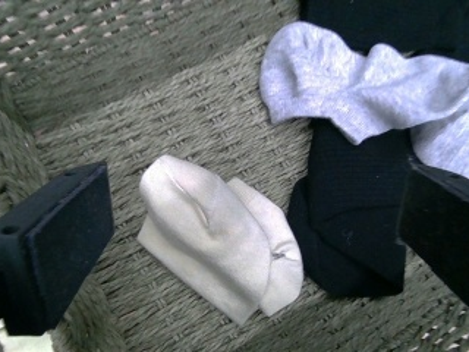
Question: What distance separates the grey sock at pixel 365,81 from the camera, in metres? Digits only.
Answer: 0.194

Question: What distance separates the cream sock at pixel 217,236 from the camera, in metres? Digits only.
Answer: 0.157

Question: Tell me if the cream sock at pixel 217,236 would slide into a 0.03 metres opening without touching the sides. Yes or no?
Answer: No

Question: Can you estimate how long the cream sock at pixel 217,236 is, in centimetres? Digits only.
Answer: 10.4

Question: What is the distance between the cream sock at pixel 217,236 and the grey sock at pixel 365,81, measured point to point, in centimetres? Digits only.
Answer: 13.0

